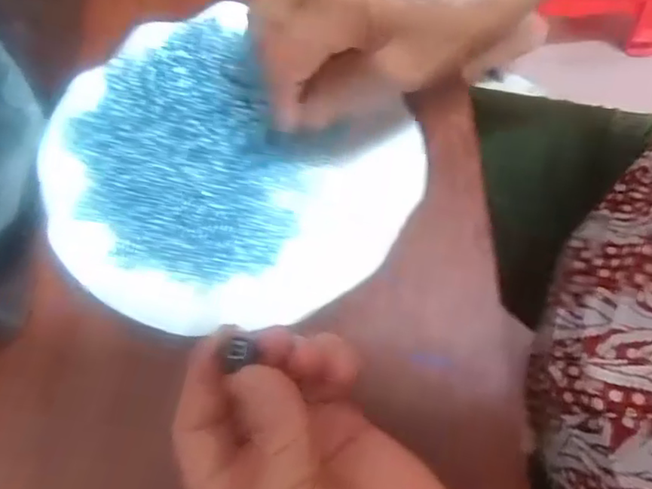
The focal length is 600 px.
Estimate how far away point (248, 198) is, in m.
0.285
